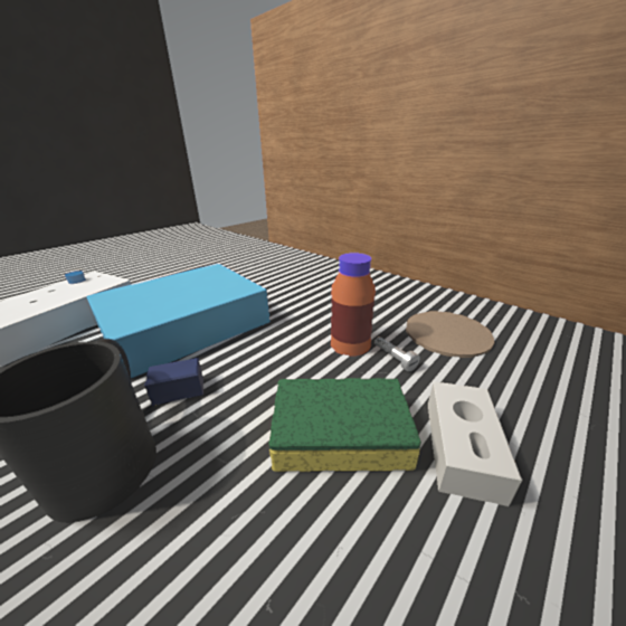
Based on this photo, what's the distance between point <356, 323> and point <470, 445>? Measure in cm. 14.1
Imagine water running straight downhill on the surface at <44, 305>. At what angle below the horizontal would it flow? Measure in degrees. 2
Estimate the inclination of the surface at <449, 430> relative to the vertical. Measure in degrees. 90
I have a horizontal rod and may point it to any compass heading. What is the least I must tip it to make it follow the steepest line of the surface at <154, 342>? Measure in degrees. 90
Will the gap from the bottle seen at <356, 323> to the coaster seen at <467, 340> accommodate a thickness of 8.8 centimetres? no
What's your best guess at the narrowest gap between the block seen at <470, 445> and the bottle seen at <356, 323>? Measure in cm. 8.4
